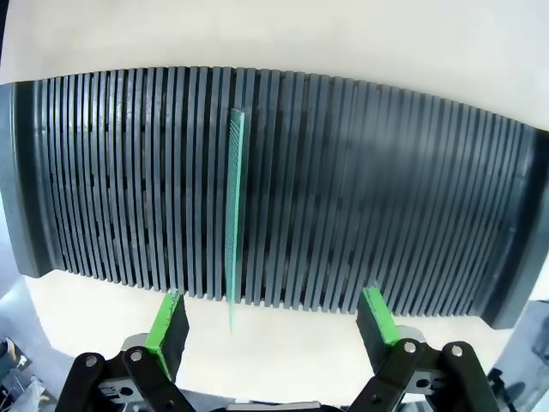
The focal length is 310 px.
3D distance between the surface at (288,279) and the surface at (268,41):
7.0 inches.
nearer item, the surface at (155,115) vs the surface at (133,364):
The surface at (133,364).
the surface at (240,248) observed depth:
9.0 inches.
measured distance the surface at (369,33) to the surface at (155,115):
6.4 inches.
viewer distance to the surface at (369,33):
7.6 inches.
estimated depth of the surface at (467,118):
7.3 inches.
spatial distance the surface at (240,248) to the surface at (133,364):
5.8 inches.
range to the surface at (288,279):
9.2 inches.
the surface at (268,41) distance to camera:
7.8 inches.
